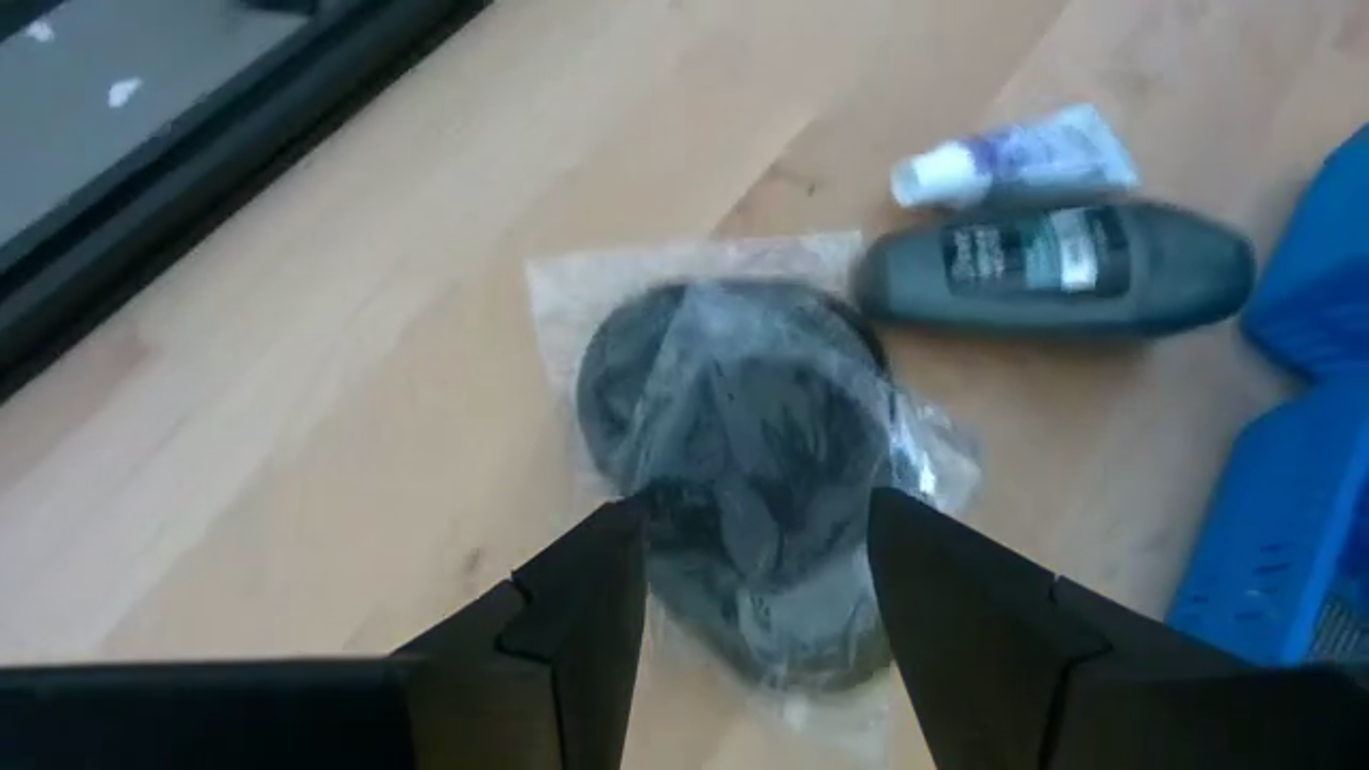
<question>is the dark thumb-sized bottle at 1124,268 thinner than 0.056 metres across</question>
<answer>yep</answer>
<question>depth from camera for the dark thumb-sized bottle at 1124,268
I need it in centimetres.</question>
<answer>It's roughly 19.4 centimetres from the lens.</answer>
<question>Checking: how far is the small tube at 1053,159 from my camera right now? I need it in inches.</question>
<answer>The depth is 9.1 inches.</answer>
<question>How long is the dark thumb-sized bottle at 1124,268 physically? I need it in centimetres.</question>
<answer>I make the dark thumb-sized bottle at 1124,268 about 11.4 centimetres.</answer>
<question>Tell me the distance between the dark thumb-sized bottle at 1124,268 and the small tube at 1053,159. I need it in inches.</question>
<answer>I'd say 2.3 inches.</answer>
